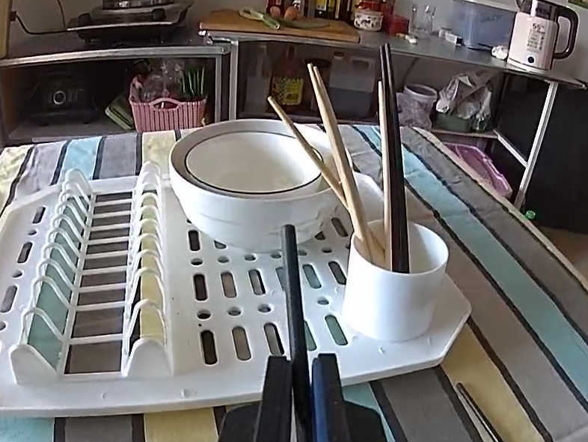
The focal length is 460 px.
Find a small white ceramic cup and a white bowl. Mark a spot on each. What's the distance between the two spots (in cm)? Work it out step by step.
Small white ceramic cup: at (390, 307), depth ≈ 29.6 cm
White bowl: at (257, 178), depth ≈ 40.9 cm
Difference across the image ≈ 14.0 cm
Depth difference = 40.9 - 29.6 = 11.3 cm
Distance = sqrt(difference across the image^2 + depth difference^2) = sqrt(14.0^2 + 11.3^2) = 18.0 cm
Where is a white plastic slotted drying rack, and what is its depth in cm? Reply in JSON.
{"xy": [99, 303], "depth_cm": 32.4}
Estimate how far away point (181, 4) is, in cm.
128.6
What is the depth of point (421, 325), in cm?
31.2
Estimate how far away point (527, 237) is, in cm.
46.3
